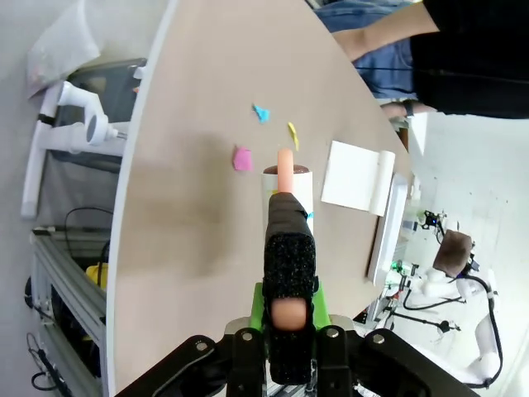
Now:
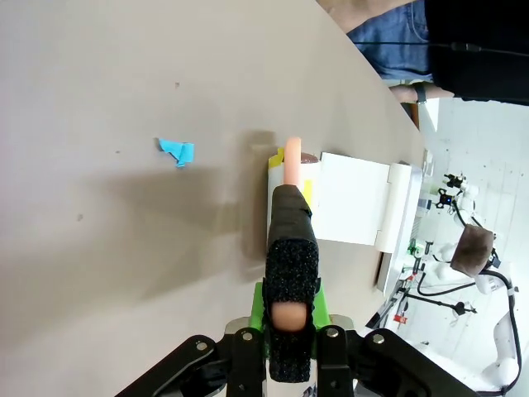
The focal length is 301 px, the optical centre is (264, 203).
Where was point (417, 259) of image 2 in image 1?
[403, 276]
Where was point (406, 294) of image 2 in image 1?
[392, 313]
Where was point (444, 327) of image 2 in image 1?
[429, 347]
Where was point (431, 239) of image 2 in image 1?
[417, 262]
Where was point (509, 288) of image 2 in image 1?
[489, 291]
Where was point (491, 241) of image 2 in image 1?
[469, 245]
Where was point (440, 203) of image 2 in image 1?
[426, 225]
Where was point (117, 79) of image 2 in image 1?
[236, 63]
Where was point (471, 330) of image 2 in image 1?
[456, 351]
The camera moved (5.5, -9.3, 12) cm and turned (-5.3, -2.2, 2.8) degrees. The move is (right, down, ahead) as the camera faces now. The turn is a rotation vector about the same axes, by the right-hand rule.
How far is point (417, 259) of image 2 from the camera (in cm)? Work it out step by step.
In image 1: (403, 276)
Lens distortion: too large to triangulate
Estimated depth ≈ 191.9 cm
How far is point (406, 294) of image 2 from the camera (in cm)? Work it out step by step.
In image 1: (392, 313)
Lens distortion: too large to triangulate
Estimated depth ≈ 231.4 cm
